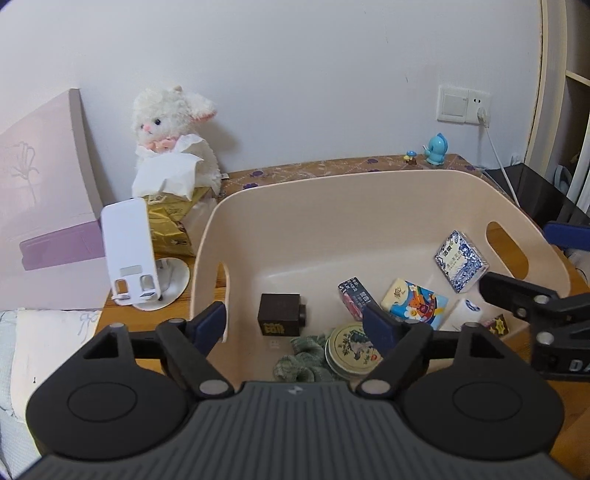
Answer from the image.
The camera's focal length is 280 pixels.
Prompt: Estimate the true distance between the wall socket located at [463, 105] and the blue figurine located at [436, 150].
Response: The 3D distance between the wall socket located at [463, 105] and the blue figurine located at [436, 150] comes to 15.9 centimetres.

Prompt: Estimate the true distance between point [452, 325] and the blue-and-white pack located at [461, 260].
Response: The 3D distance between point [452, 325] and the blue-and-white pack located at [461, 260] comes to 8.3 centimetres.

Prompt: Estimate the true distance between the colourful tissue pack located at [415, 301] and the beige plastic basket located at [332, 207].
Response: The 3D distance between the colourful tissue pack located at [415, 301] and the beige plastic basket located at [332, 207] comes to 13.1 centimetres.

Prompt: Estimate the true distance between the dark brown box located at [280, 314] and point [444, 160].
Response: The 3D distance between the dark brown box located at [280, 314] and point [444, 160] comes to 54.4 centimetres.

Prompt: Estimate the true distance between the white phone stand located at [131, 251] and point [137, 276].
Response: The 3D distance between the white phone stand located at [131, 251] and point [137, 276] comes to 2.9 centimetres.

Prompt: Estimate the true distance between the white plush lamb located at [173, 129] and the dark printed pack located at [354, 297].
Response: The 3D distance between the white plush lamb located at [173, 129] and the dark printed pack located at [354, 297] comes to 37.5 centimetres.

